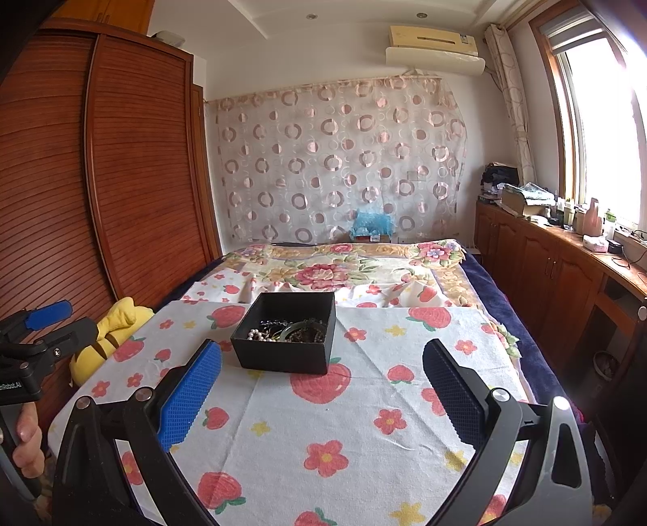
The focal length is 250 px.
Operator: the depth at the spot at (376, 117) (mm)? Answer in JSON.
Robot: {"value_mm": 1741}
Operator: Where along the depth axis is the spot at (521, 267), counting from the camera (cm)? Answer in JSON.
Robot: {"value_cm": 123.9}
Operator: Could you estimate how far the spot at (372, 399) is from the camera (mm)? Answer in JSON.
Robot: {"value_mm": 264}
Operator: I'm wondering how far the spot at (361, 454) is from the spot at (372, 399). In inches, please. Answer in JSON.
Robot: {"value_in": 2.9}
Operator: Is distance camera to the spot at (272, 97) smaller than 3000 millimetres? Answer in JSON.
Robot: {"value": true}
